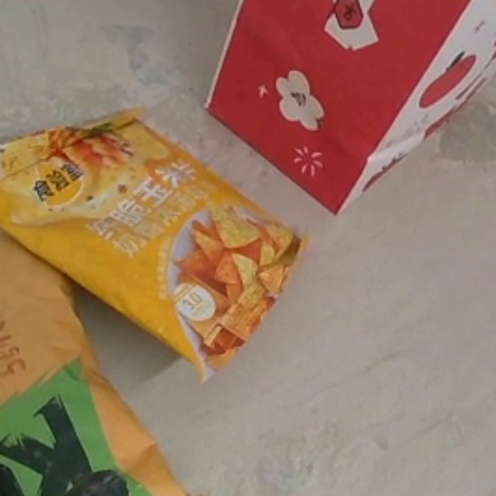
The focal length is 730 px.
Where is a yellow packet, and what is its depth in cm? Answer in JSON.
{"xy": [144, 235], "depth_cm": 34.4}
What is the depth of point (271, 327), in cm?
39.3
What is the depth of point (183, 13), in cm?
50.8
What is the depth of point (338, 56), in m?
0.380
